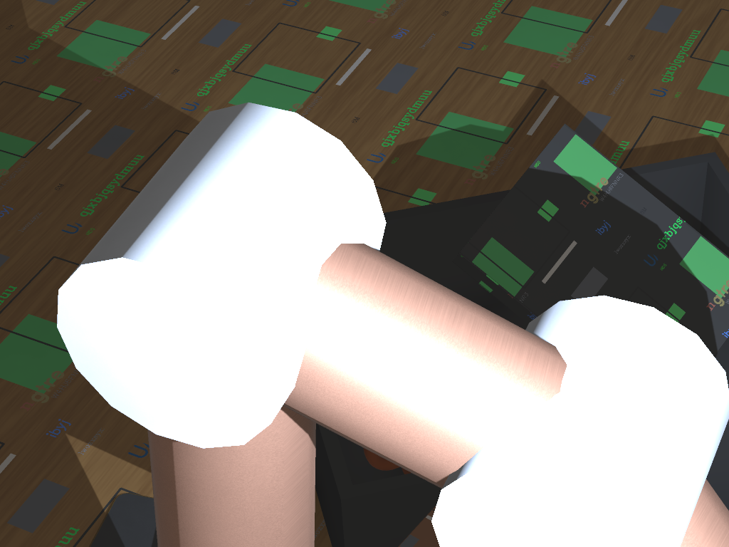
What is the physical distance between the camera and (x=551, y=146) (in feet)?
4.341

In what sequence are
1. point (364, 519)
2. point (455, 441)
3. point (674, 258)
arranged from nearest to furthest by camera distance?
point (455, 441) → point (364, 519) → point (674, 258)

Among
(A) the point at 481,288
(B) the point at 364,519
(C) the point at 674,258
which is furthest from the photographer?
(A) the point at 481,288

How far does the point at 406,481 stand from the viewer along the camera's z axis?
3.961 feet

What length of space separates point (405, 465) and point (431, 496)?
0.535 meters

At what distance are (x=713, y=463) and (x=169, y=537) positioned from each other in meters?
0.605

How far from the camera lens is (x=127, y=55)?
184.3 centimetres

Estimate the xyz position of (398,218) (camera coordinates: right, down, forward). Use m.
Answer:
(0.028, -0.046, 1.427)

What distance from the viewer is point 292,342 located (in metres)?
0.650

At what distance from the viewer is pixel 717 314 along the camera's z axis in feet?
4.305

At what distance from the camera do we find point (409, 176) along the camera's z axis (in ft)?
5.457

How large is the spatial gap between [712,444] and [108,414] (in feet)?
2.669

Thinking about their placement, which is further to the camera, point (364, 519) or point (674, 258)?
point (674, 258)

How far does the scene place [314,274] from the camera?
66.2 cm

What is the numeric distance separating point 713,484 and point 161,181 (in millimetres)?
726

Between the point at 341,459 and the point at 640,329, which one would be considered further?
the point at 341,459

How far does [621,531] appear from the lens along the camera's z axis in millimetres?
650

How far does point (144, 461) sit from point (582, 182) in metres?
0.421

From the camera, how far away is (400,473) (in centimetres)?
137.0

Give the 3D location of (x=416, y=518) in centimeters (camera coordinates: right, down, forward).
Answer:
(3.8, 17.7, 122.9)

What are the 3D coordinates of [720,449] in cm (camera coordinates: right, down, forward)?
(26.3, 13.0, 126.0)

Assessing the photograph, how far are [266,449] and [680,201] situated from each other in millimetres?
844
